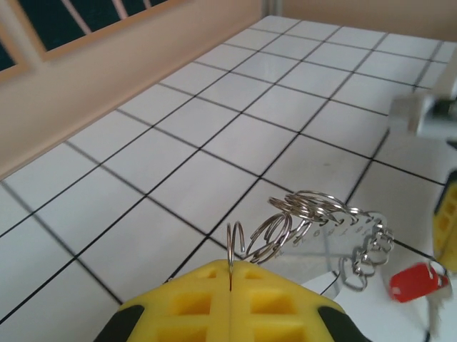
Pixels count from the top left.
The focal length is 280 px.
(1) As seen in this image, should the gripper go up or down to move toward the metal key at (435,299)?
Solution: down
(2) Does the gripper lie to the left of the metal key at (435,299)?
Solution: yes
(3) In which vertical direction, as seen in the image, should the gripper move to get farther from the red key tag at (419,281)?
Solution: up
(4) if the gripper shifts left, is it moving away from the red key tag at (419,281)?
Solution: yes
